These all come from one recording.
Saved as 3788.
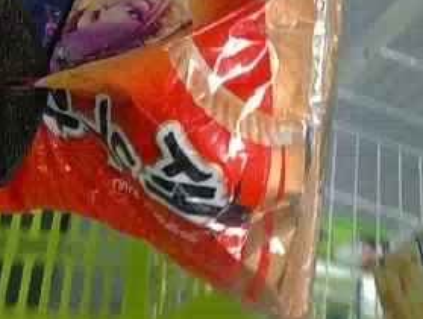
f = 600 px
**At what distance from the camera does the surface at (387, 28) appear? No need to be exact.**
469 millimetres

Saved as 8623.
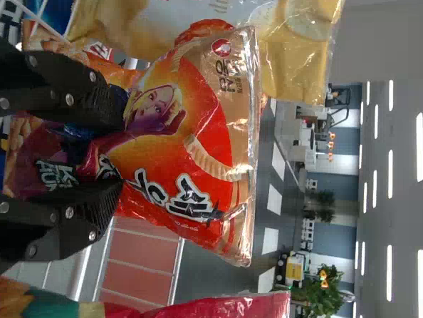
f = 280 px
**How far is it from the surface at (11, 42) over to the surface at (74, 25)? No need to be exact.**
53 millimetres

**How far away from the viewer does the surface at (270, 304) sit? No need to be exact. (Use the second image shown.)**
186 millimetres

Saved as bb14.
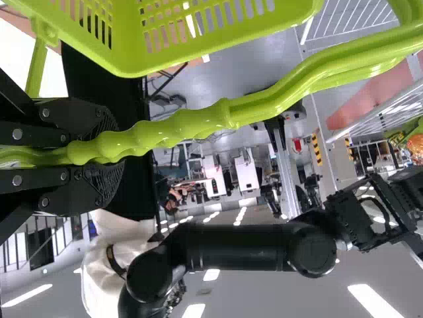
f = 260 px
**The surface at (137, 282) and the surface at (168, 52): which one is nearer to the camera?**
the surface at (168, 52)

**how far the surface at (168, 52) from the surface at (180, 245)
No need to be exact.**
317 millimetres

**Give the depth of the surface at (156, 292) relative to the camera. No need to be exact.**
420 millimetres

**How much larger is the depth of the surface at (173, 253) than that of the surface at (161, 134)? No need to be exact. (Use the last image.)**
315 millimetres

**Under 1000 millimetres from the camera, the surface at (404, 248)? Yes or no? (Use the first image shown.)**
yes

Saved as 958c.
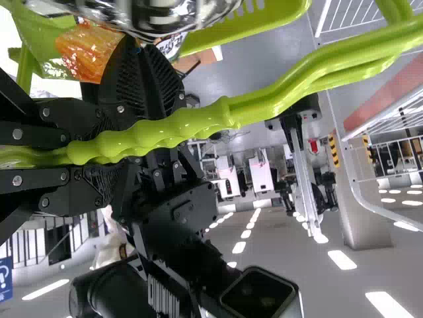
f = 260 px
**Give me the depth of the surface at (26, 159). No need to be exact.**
131 millimetres

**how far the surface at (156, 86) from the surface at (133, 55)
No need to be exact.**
28 millimetres

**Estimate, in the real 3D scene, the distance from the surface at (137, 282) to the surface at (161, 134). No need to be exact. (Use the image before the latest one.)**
372 millimetres

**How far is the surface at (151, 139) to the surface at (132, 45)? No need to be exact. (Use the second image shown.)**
129 millimetres

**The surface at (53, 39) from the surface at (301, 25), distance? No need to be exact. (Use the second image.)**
200 millimetres

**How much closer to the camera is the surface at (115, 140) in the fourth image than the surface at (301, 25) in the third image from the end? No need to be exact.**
94 millimetres

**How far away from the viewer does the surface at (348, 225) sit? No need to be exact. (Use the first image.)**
807 millimetres

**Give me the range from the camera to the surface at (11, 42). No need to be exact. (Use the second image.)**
233 millimetres

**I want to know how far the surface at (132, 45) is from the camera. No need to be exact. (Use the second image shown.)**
232 millimetres

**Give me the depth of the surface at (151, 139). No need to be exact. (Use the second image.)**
142 millimetres

